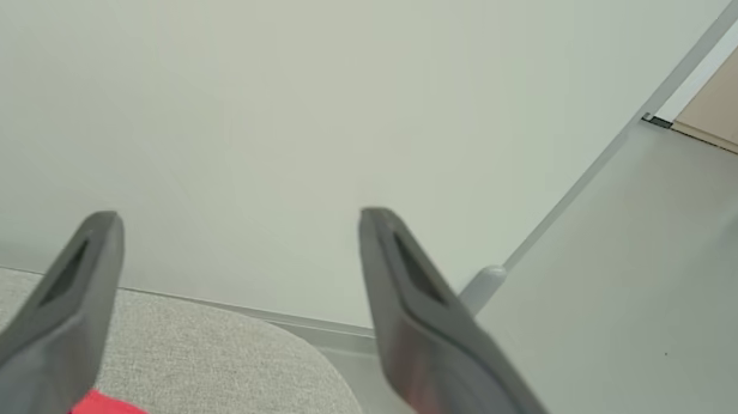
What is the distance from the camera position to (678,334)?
184.2cm

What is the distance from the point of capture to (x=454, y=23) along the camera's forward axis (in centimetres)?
61.4

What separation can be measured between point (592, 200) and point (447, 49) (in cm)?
186.1

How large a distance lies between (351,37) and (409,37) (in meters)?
0.06

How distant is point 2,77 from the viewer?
48.7 centimetres

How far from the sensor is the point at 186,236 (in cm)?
68.3

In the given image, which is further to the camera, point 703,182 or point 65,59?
point 703,182

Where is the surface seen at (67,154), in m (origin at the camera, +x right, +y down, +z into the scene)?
(-0.309, -0.053, 0.562)

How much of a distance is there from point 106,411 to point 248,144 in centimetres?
42.6

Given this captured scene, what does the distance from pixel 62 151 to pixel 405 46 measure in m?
0.37

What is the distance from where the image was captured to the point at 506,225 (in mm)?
834

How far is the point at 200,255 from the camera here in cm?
71.1

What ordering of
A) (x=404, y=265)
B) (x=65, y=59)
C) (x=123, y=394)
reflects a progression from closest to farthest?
(x=404, y=265), (x=123, y=394), (x=65, y=59)

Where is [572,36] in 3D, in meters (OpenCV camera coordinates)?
(0.204, -0.177, 0.670)

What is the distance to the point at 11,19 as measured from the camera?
18.04 inches

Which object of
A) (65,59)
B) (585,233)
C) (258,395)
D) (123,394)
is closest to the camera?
(123,394)

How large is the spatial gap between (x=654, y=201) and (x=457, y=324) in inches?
110.77

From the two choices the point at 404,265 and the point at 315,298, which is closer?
the point at 404,265

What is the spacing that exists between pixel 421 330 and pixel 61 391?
0.05 metres

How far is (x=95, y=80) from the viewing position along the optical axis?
0.52 metres

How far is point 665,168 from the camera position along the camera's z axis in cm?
318.5

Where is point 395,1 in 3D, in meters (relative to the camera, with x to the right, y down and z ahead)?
(0.025, -0.196, 0.578)

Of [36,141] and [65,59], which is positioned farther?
[36,141]
